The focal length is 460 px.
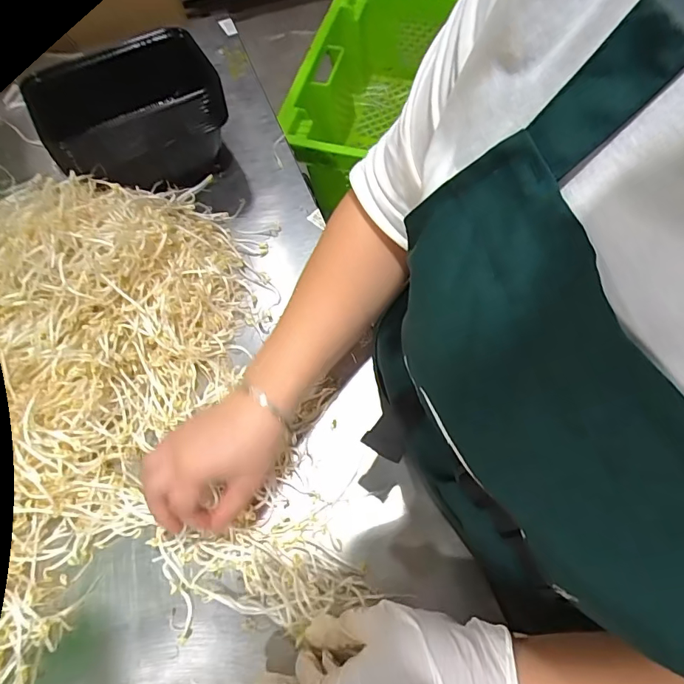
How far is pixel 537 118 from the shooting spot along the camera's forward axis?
195mm

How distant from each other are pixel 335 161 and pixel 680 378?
2.038ft

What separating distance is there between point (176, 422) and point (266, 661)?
0.197m

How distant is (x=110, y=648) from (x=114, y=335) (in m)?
0.247

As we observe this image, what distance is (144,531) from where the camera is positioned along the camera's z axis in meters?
0.375

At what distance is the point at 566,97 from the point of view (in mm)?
185

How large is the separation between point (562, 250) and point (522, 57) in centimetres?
9.0

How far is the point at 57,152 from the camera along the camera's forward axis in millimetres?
444

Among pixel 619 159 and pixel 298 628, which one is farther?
pixel 298 628

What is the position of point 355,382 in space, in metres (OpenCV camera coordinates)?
(0.013, 0.038, 0.434)

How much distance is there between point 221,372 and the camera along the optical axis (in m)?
0.426

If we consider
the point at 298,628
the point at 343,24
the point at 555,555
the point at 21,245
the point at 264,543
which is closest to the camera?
the point at 555,555

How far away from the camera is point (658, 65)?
15.8 centimetres

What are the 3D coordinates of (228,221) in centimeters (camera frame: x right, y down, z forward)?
(-12.8, -13.6, 51.8)

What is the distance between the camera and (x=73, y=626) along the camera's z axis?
345mm

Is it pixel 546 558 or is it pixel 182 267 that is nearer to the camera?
pixel 546 558

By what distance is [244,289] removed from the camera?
0.474 m

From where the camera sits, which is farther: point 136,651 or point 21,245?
point 21,245

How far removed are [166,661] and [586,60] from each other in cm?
43.8

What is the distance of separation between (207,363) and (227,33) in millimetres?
572

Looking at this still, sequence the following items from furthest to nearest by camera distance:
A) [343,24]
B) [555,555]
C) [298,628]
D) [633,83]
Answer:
[343,24], [298,628], [555,555], [633,83]

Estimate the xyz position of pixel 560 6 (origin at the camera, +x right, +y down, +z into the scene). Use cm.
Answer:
(8.8, -13.5, 18.4)

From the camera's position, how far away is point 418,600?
0.344 m
